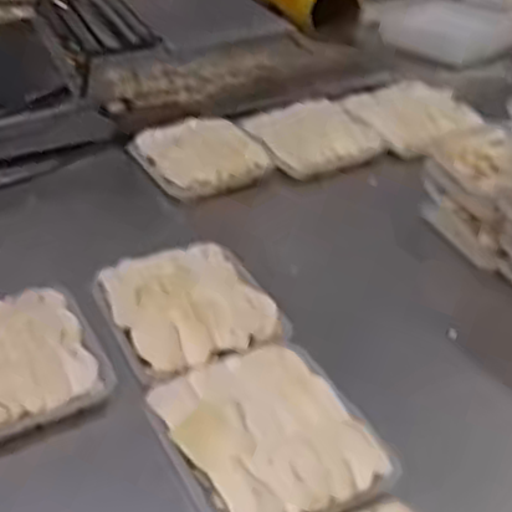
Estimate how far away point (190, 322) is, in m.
0.756
